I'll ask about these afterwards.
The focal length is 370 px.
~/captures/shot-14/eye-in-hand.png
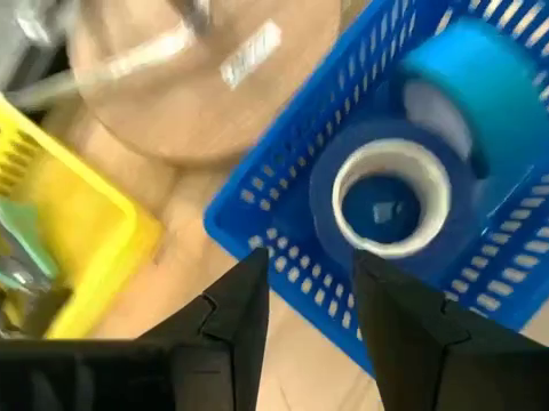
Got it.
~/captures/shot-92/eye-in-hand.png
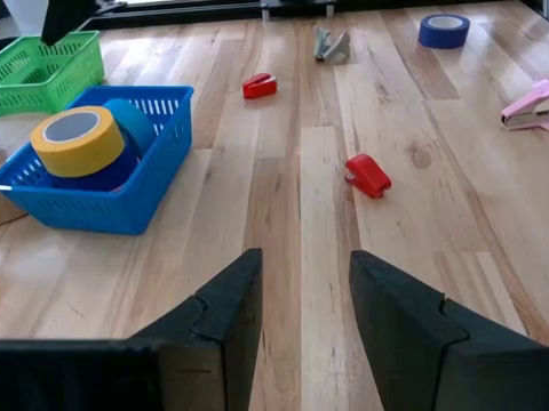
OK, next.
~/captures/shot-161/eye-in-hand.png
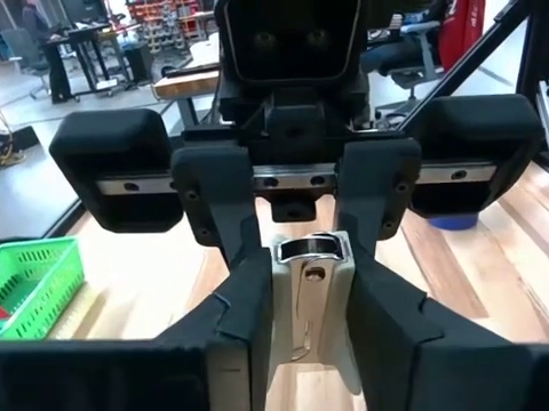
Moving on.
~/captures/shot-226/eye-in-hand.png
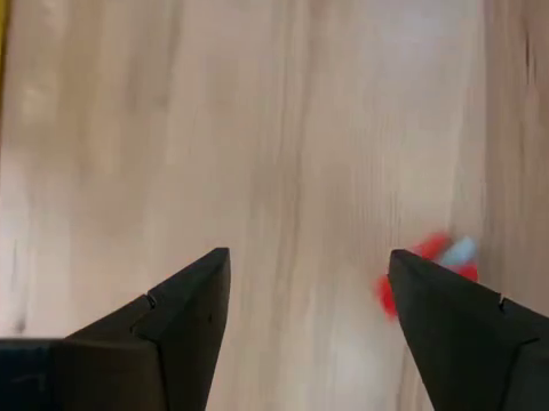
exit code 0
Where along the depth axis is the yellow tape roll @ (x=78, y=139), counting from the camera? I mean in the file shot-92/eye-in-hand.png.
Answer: 10.8 in.
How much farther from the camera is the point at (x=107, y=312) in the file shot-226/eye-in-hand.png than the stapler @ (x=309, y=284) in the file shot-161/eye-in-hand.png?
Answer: 3.5 in.
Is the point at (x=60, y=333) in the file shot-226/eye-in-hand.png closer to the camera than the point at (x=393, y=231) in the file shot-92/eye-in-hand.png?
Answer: Yes.
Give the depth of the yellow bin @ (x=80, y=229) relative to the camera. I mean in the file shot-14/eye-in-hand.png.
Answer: 8.3 in.
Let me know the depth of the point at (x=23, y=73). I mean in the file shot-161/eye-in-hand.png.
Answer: 175.1 in.
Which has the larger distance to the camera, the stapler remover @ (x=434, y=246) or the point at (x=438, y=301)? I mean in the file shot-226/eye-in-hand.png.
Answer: The stapler remover @ (x=434, y=246).
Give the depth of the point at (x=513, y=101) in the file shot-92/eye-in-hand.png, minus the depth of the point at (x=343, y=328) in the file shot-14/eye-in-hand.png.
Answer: 10.9 in.
